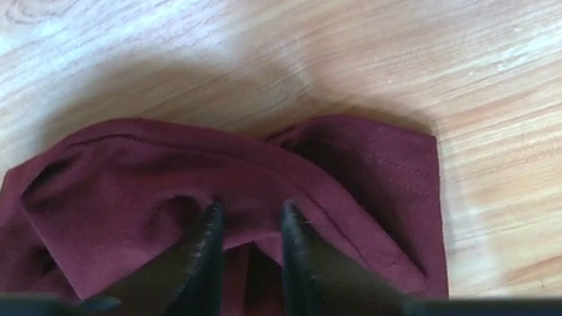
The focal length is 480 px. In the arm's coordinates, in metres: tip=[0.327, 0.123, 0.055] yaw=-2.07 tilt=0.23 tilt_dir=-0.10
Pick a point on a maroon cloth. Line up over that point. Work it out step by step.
Maroon cloth: pixel (85, 212)
Going straight down, the gripper lands at: (253, 216)
Offset right in the image ≈ -0.053 m
Offset up in the image ≈ -0.001 m
Image right, in the arm's axes = (cos(yaw), sin(yaw)) = (cos(-2.07), sin(-2.07)) = (-0.479, -0.878)
Image up, in the arm's axes = (-sin(yaw), cos(yaw)) = (0.878, -0.479)
Move = offset right × image right + offset up × image up = -0.053 × (-0.479, -0.878) + (-0.001) × (0.878, -0.479) = (0.025, 0.047) m
Target = tip + move = (0.327, 0.123) + (0.025, 0.047) = (0.352, 0.170) m
Length of the move = √(0.025² + 0.047²) = 0.053 m
Lined up to begin with (within 0.02 m)? 0.053 ≥ 0.02, so no
